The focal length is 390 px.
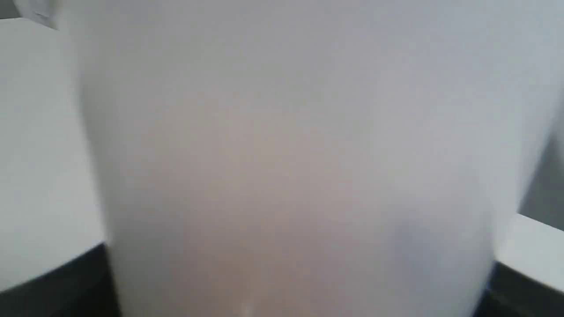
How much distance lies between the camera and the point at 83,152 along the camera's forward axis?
37.3 centimetres

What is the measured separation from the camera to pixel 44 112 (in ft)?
1.400

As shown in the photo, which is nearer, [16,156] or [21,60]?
[16,156]

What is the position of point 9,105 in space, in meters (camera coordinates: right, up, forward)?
(-0.294, 0.047, 0.426)

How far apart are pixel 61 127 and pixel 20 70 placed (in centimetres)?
18.3

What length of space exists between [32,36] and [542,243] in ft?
2.531

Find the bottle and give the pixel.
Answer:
[299, 167]

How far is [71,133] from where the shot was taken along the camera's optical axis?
0.398 metres

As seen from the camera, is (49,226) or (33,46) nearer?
(49,226)

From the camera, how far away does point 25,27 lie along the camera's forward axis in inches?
27.45

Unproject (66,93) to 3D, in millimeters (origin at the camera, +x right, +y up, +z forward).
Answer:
(-261, 68, 481)

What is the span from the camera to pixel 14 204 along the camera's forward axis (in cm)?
29.4

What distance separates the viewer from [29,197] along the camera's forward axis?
304 millimetres

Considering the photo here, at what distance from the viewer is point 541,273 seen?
32.1 centimetres

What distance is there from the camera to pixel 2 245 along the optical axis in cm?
25.8

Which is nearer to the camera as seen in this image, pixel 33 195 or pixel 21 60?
pixel 33 195

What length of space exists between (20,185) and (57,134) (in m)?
0.090
